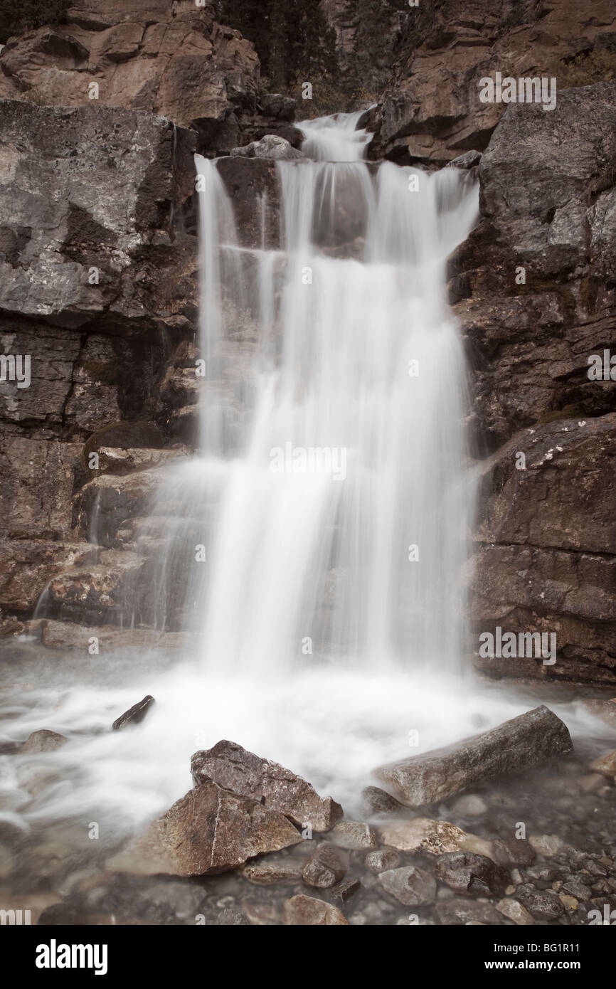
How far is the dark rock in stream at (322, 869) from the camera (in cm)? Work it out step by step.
Endpoints: (303, 867), (348, 867)
Physical span ≈ 28.4 cm
Span in pixels = 348 - 303 = 45 px
Focal length ≈ 600 px
Distance = focal length * physical span / span in pixels = 600 * 28.4 / 45 = 378.7 cm
